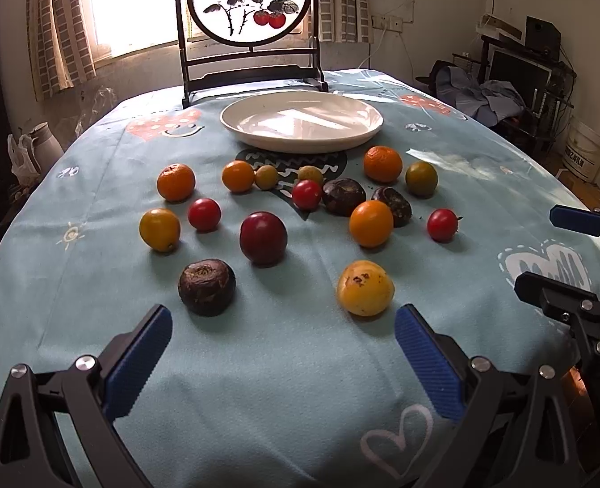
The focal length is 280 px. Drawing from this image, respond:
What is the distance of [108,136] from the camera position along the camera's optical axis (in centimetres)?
39.8

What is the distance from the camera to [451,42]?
3.639 feet

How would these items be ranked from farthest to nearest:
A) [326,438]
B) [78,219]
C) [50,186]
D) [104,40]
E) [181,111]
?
[104,40] > [181,111] > [50,186] > [78,219] > [326,438]

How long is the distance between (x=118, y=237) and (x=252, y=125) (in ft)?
0.928

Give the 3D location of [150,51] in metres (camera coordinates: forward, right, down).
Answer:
(0.877, -0.665, -0.864)

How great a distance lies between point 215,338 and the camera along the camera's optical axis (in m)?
0.167

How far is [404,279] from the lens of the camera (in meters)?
0.204

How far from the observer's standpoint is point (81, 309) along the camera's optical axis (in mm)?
171

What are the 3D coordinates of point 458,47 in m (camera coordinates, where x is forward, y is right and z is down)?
(1.122, 0.982, -1.146)

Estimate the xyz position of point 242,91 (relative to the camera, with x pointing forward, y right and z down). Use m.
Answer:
(0.599, -0.140, -0.379)

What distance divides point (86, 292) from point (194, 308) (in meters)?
0.113

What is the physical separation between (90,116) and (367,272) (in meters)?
1.317

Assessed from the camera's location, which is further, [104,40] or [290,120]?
[104,40]

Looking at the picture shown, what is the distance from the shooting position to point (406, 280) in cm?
20.3

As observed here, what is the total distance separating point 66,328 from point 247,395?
16.2 cm

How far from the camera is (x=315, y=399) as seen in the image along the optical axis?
13.1 cm

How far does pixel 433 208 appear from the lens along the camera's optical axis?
272mm

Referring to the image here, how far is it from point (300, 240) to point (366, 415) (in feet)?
0.503

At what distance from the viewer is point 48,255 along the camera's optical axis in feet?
0.676

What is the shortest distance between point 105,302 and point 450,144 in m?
0.498

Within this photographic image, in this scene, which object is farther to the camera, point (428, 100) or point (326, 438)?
point (428, 100)

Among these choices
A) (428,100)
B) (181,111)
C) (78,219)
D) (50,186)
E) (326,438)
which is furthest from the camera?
(428,100)
